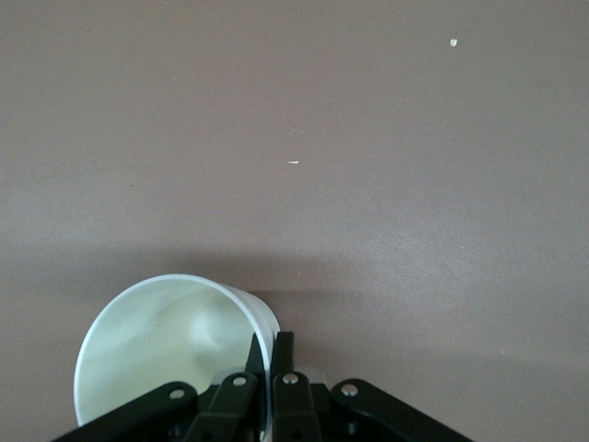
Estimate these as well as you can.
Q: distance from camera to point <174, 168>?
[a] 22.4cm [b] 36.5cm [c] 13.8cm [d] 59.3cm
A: a
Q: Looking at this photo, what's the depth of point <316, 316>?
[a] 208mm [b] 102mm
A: a
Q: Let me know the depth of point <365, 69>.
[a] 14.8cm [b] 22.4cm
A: b
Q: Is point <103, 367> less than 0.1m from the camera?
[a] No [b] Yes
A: a
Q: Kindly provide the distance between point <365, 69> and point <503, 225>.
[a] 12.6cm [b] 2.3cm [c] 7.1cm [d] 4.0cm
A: a
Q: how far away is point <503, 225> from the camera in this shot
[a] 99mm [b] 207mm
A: b
